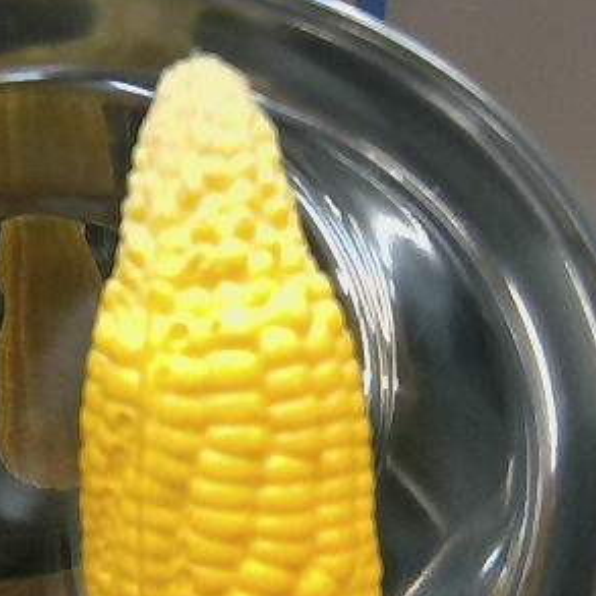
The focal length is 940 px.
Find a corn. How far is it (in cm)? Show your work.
Location: (234, 586)
Endpoints: (82, 464), (371, 454)
Size in pixels = √((371 − 82)² + (464 − 454)²) = 289 px
Physical size ≈ 4.2 cm
Distance from the camera = focal length × physical size / size in pixels = 940 × 4.2 / 289 = 13.7 cm
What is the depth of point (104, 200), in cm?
24.2
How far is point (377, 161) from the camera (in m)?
0.173
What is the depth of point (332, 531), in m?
0.132
